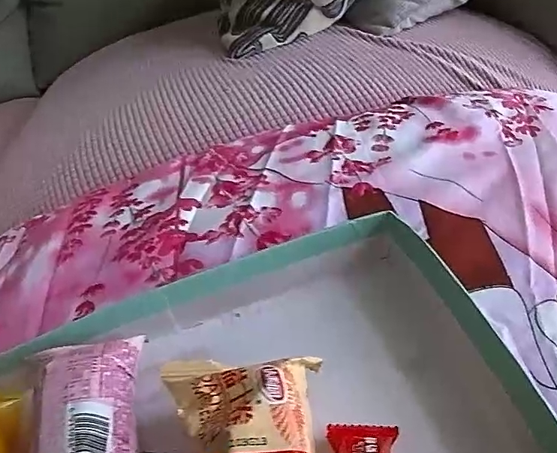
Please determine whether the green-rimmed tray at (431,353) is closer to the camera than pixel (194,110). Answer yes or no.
yes

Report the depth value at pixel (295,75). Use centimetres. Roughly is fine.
45

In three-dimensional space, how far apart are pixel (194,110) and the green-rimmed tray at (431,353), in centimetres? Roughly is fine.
34

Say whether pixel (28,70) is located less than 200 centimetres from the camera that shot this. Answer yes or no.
yes

